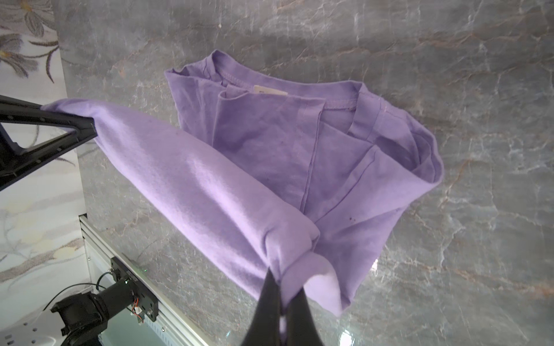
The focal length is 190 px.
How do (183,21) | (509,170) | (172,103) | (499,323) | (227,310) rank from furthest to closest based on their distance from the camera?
1. (227,310)
2. (172,103)
3. (183,21)
4. (499,323)
5. (509,170)

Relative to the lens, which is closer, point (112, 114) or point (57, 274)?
point (112, 114)

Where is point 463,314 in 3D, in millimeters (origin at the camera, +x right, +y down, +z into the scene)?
(156, 117, 167)

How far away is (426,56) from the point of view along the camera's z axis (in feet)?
0.473

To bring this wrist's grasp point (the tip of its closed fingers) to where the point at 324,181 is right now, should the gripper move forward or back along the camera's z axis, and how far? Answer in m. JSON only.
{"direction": "forward", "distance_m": 0.093}

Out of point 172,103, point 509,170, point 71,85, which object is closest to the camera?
point 509,170

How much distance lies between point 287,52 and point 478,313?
10.73 inches

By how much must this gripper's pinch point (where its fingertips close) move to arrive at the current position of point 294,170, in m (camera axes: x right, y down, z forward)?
(0.013, -0.049, 0.104)

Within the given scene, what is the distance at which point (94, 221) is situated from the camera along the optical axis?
584mm

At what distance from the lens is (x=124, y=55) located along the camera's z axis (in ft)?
1.084

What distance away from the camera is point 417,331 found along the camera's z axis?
189 millimetres

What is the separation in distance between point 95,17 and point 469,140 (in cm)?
56.9

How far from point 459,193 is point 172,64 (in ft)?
1.164

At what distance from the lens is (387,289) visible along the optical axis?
0.194m

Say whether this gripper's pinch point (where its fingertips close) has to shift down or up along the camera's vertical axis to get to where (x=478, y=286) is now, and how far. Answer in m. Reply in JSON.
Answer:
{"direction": "down", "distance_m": 0.039}

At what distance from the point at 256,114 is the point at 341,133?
0.091m

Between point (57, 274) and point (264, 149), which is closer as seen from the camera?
point (264, 149)

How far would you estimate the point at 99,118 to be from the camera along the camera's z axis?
6.44 inches

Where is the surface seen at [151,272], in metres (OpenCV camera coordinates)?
(-0.304, 0.227, 0.455)

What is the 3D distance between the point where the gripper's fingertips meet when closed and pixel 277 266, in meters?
0.017

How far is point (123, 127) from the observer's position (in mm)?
153

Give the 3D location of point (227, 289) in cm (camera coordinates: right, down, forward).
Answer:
(-9.0, 18.9, 32.3)

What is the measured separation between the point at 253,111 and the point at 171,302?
46.0 cm

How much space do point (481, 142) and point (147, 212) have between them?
19.94 inches

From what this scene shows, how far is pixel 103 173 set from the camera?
47.6 centimetres

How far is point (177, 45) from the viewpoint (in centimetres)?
26.5

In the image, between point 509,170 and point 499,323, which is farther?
point 499,323
